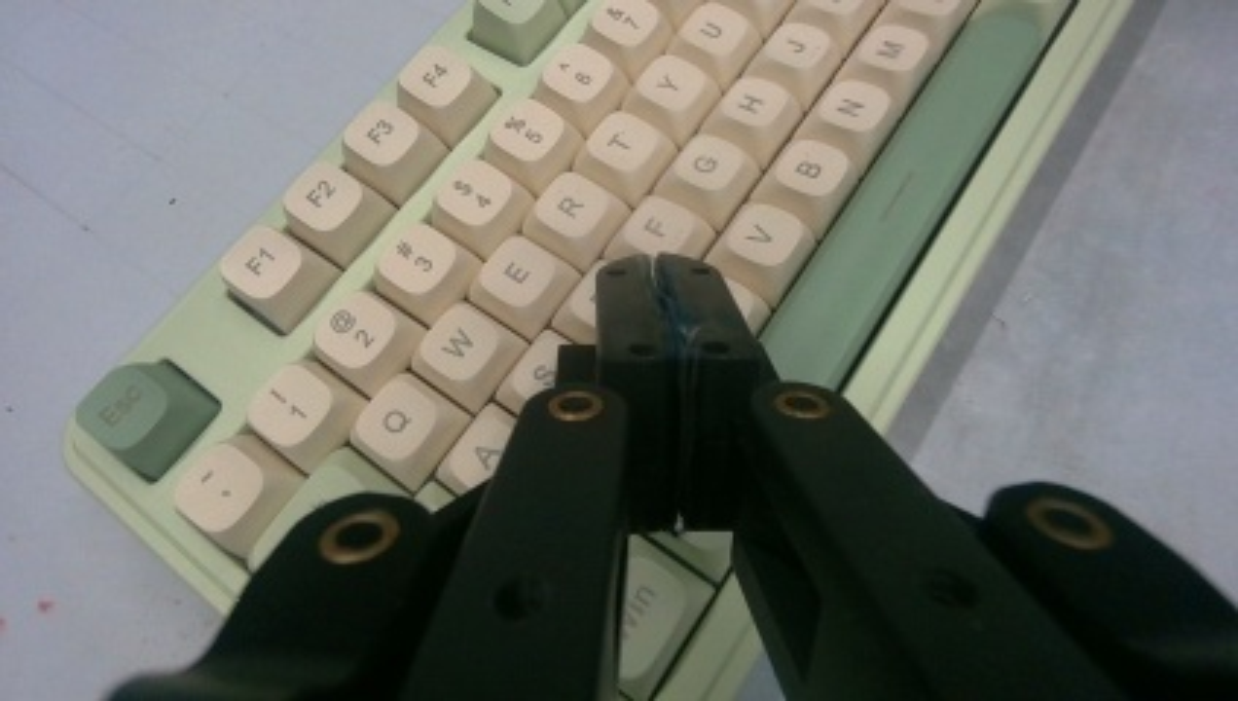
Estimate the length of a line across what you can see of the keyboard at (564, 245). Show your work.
True size ≈ 21.0 cm
Endpoints: (112, 371), (1069, 106)
Apparent size = √((1069 - 112)² + (371 - 106)²) = 993 px
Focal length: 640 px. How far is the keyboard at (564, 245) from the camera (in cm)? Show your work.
Depth = focal length × true size / apparent size = 640 × 21.0 / 993 = 13.5 cm
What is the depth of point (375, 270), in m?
0.131
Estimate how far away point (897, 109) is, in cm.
13.9
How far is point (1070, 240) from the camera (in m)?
0.149
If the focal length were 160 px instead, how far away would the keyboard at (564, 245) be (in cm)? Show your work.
Depth = focal length × true size / apparent size = 160 × 21.0 / 993 = 3.4 cm
